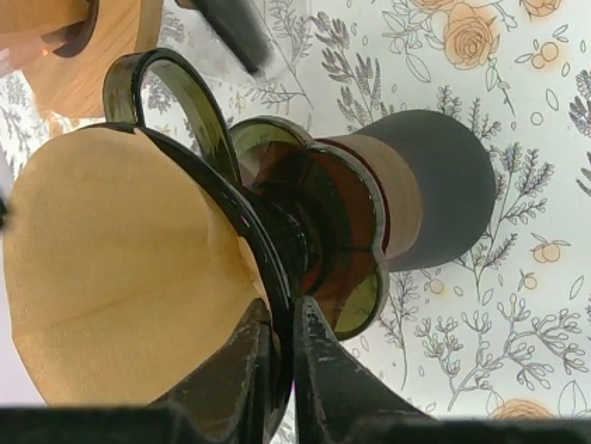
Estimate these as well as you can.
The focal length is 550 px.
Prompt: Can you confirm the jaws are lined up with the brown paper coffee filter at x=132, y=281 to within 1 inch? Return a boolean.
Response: False

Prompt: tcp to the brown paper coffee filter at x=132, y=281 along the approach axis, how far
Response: 23 millimeters

